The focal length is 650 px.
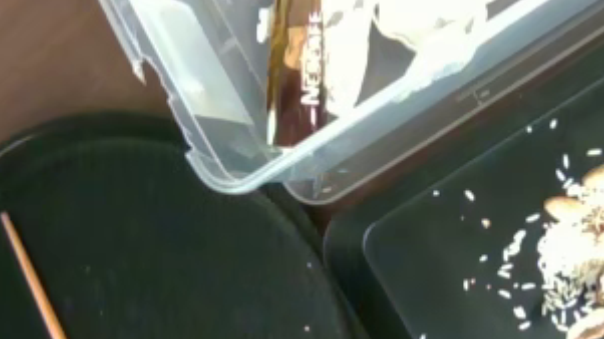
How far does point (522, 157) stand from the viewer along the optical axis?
1.122 ft

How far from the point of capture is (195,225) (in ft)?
1.349

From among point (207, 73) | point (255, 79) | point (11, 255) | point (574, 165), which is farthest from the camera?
point (11, 255)

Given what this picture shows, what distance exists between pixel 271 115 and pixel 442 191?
0.335 feet

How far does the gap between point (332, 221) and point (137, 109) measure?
15.6 centimetres

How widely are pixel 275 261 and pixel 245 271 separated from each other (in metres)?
0.021

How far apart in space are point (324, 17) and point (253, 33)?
0.064 m

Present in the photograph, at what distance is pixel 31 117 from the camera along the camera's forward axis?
472mm

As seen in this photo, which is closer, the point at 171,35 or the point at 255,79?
the point at 171,35

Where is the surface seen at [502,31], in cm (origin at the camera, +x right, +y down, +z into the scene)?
(9.3, -6.3, 30.0)

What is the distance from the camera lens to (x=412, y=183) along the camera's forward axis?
1.180 ft

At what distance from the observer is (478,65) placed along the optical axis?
331 mm

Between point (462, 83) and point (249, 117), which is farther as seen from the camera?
point (249, 117)

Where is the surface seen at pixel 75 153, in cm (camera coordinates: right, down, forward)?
(-14.9, -0.9, 44.9)

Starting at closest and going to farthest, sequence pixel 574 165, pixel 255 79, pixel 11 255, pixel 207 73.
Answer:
pixel 574 165 < pixel 207 73 < pixel 255 79 < pixel 11 255

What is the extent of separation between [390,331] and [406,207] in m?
0.071

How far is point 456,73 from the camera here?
32.0 cm

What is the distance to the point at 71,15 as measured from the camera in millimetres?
465

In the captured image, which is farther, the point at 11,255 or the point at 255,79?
the point at 11,255

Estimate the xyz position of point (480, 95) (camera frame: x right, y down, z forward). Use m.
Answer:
(0.097, -0.040, 0.350)

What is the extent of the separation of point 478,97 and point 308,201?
111 millimetres

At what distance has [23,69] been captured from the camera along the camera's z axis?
478mm

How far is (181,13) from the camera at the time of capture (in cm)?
38.5
